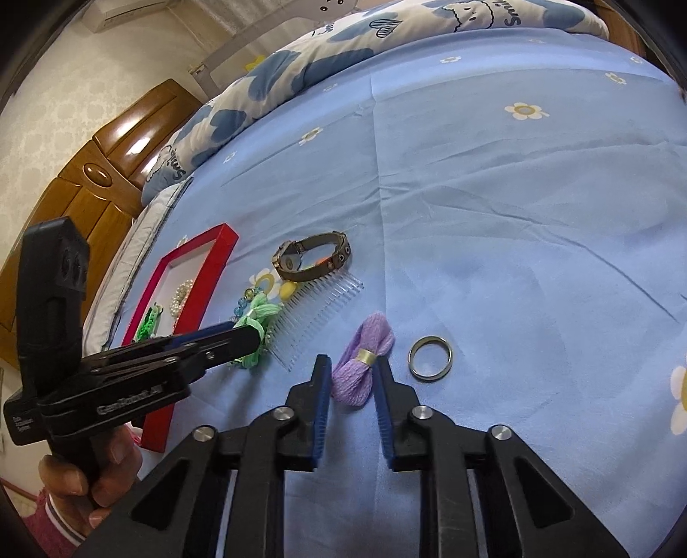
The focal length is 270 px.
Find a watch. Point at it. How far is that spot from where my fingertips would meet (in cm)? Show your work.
Where the fingertips would meet: pixel (351, 367), depth ≈ 12.9 cm
Watch: pixel (287, 258), depth ≈ 20.8 cm
Ahead = object depth - fingertip depth = 20.8 - 12.9 = 7.9 cm
Right of the fingertips ≈ -5.1 cm
Down from the fingertips ≈ -6.6 cm
Total distance = √(ahead² + right² + down²) = √(7.9² + (-5.1)² + (-6.6)²) = 11.5 cm
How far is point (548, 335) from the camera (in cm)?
10.3
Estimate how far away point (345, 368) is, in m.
0.133
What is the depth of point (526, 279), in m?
0.124
